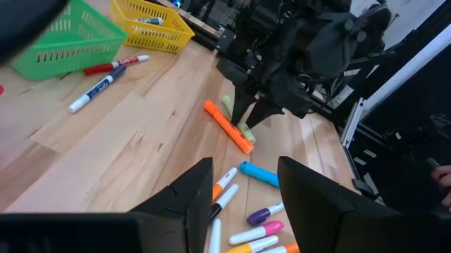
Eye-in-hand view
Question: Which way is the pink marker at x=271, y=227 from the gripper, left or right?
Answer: right

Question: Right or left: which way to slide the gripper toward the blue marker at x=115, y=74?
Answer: left

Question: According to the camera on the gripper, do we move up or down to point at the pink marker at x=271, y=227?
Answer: down

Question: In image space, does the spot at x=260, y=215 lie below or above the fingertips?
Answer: below

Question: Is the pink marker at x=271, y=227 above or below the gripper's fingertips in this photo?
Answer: below

